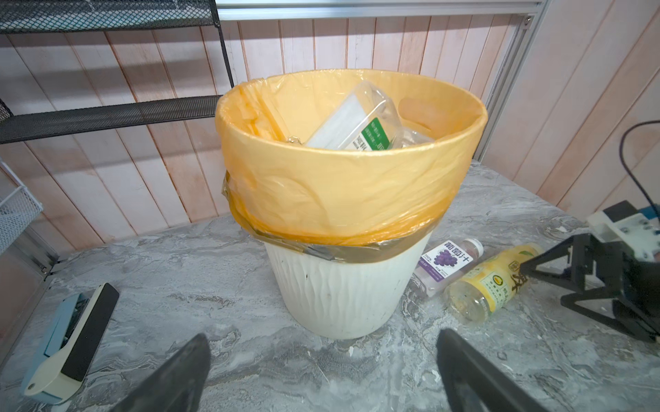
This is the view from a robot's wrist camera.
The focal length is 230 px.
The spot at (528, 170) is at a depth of 26.6 inches.
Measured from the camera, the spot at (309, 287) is 10.7 inches away.
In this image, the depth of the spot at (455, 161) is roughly 6.8 inches.
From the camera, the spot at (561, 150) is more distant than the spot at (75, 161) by 6.2 inches.
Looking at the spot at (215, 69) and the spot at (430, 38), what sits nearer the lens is the spot at (215, 69).
